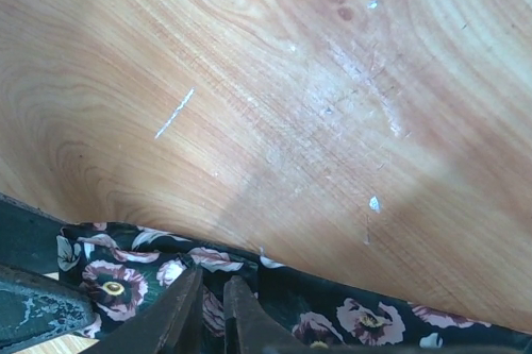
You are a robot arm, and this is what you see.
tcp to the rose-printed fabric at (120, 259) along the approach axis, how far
About 0.7 centimetres
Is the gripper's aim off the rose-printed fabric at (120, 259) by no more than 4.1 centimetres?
Yes
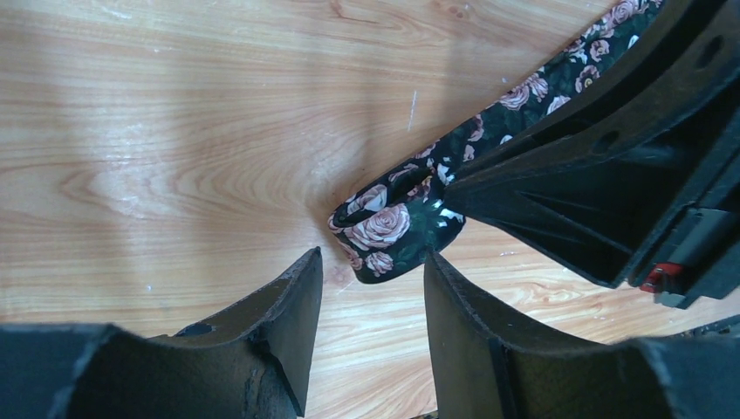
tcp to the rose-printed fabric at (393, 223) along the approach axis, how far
About 2.7 centimetres
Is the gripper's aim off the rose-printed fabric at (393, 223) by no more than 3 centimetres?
Yes
